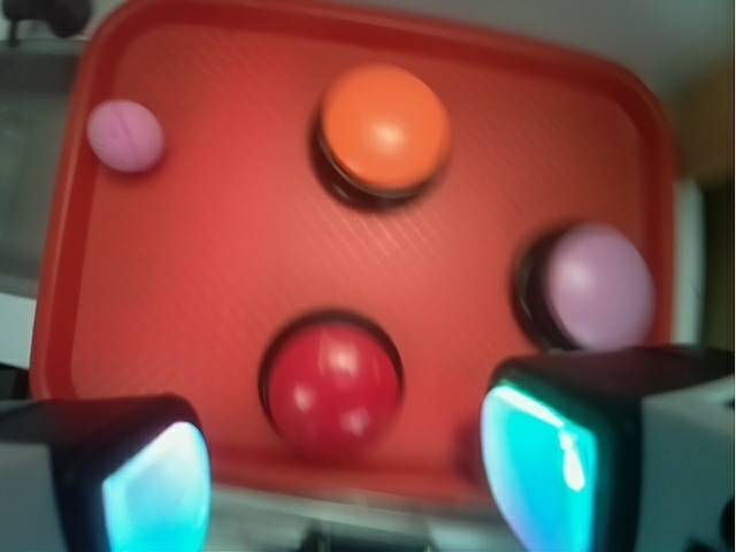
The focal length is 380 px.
Estimate the real-world distance between the spot at <534, 301> and the tray near <171, 288>.
a. 226 millimetres
b. 133 millimetres
c. 383 millimetres
-> a
I need the actual distance from the spot at <461, 418> to the spot at <328, 225>, not the on-screen one.
a. 71 millimetres
b. 149 millimetres
-> b
what is distance of the tray near <171, 288> to the camera
a. 230 millimetres
b. 391 millimetres
-> a
What is the distance between the camera and the spot at <461, 418>?
a. 147 millimetres
b. 240 millimetres
-> b
Is distance camera to the spot at <534, 301> smaller than 400 millimetres?
a. No
b. Yes
-> b
Work out how far the spot at <613, 281> is from the camera's viewpoint.
a. 226 millimetres
b. 450 millimetres
c. 114 millimetres
d. 57 millimetres
-> a
How far from the camera would you say the spot at <347, 529> is?
a. 217 millimetres
b. 374 millimetres
c. 126 millimetres
-> a
